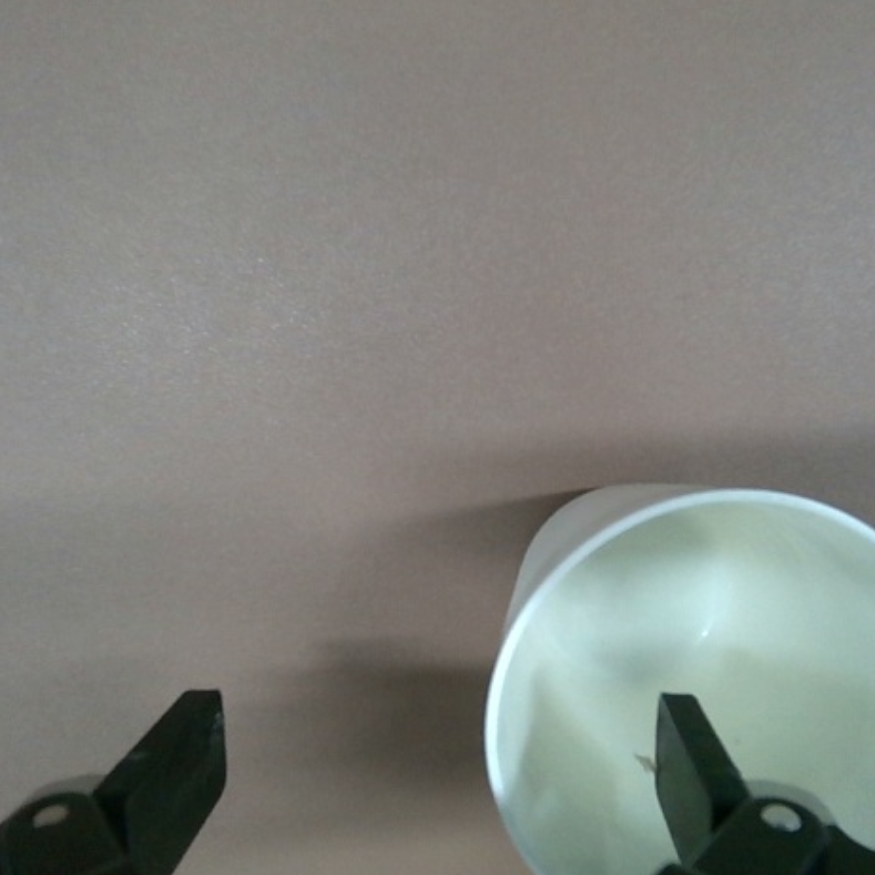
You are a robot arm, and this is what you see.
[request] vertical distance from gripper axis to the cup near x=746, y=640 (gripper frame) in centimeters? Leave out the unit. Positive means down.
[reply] -1.5
